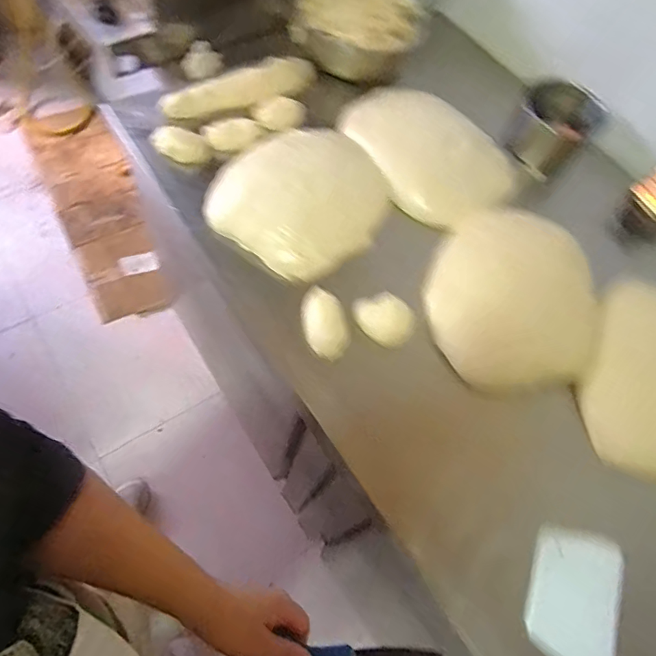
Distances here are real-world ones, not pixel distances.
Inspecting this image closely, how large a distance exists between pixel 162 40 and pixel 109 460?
41.65 inches

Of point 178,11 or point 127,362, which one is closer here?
point 178,11

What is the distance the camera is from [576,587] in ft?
1.905

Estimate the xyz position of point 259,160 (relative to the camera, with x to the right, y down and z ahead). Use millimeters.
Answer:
(-110, -270, 775)

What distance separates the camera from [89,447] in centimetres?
134.8

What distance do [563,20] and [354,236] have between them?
0.955m

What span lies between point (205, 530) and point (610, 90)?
1.487 meters

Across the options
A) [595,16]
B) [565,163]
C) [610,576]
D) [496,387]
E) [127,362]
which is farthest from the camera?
[127,362]

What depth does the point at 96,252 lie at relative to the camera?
1.681 meters

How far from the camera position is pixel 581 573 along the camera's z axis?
58.5cm

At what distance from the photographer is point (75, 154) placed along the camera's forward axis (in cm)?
181.0

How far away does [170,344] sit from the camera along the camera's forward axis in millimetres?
1472

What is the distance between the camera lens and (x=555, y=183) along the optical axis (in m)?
0.963

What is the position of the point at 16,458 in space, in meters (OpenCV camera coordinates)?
(-0.192, 0.080, 0.295)

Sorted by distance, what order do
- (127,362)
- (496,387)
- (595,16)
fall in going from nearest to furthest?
(496,387) → (595,16) → (127,362)

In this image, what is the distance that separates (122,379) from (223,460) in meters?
0.414

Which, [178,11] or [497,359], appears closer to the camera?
[497,359]

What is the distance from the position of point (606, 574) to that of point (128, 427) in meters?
1.210

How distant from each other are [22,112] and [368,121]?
1.666 metres

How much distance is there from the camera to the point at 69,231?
1.651 meters

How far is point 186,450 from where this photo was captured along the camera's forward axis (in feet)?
4.390

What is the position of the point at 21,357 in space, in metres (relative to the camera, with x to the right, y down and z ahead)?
(-0.928, 0.090, 1.454)

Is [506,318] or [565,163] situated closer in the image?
[506,318]
